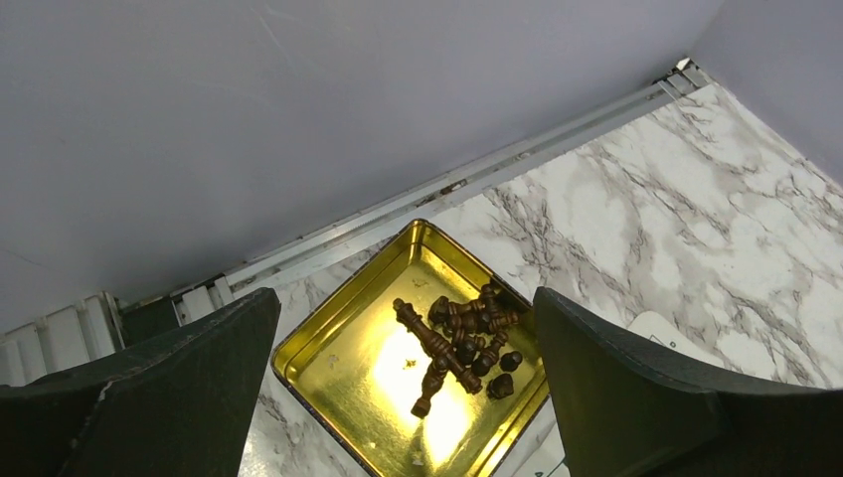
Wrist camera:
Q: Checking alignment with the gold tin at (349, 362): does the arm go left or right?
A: left
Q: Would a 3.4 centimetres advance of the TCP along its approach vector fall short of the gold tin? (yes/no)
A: Yes.
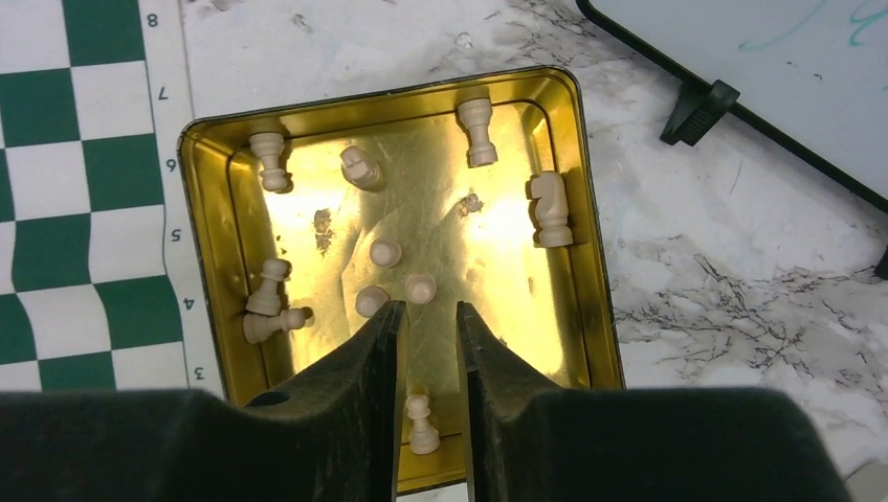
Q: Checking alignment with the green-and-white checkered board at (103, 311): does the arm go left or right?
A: left
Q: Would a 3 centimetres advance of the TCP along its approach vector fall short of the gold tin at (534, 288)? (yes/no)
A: Yes.
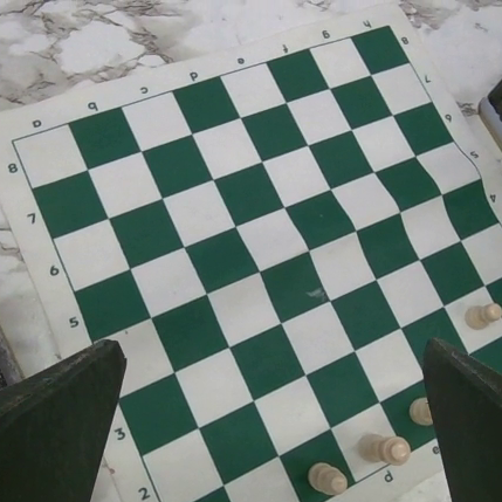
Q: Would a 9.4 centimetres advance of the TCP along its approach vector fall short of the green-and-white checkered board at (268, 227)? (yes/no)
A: Yes.
